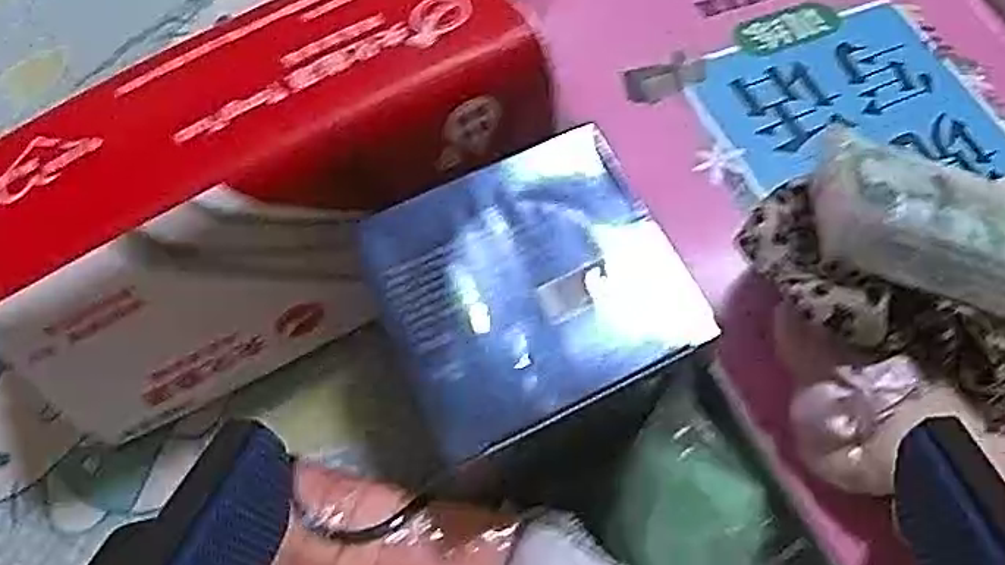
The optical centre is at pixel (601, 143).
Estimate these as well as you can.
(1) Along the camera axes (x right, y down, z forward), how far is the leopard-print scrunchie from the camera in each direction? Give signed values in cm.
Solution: (8.6, 3.8, 24.4)
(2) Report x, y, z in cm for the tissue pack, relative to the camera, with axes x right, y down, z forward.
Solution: (9.3, 1.1, 22.9)
